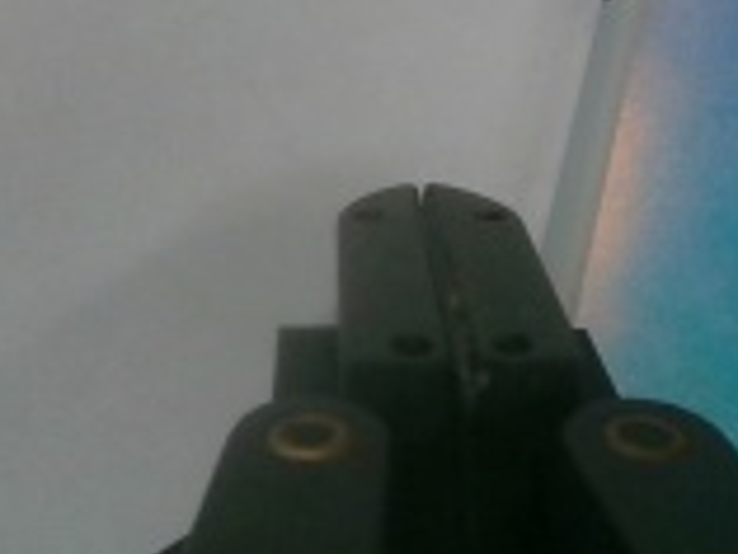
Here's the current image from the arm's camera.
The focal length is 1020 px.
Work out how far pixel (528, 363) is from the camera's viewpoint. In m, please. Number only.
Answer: 0.078
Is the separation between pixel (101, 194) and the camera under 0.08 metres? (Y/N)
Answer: N.
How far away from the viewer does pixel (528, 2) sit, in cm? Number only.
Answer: 13.2
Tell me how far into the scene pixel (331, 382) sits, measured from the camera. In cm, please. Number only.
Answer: 8.4
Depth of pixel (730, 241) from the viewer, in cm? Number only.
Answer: 12.4
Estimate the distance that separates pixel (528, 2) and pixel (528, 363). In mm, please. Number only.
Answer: 69
